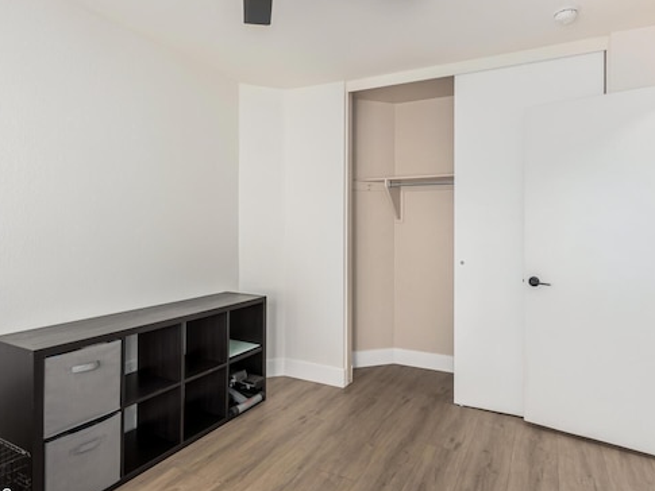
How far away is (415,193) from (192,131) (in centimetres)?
194

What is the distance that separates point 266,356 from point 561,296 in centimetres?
216

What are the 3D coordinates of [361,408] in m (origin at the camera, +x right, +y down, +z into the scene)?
(0.24, 1.13, 2.87)

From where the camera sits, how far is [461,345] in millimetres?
2851

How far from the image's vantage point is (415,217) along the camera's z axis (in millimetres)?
3696

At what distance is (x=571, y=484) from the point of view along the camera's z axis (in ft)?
6.44

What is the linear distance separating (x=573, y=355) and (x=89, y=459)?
101 inches

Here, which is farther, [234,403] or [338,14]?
[234,403]

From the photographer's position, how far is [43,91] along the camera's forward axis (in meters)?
2.07

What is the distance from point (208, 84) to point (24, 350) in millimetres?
2093

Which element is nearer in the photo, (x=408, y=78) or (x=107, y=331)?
(x=107, y=331)

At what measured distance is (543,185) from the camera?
7.98ft

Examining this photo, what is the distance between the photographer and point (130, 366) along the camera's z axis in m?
2.49

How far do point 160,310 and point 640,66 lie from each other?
3.16m

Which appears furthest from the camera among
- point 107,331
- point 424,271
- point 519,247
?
point 424,271

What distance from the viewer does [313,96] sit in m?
3.34

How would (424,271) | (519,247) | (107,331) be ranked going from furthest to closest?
(424,271) > (519,247) > (107,331)

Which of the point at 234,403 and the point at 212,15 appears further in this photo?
the point at 234,403

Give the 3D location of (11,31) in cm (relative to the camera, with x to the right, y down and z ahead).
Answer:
(-145, -99, 194)

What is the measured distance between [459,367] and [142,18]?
2.94 m

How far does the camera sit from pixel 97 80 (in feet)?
7.56

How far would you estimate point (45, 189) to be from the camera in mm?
2092

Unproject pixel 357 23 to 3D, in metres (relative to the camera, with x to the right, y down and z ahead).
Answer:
(0.17, -1.27, 2.29)
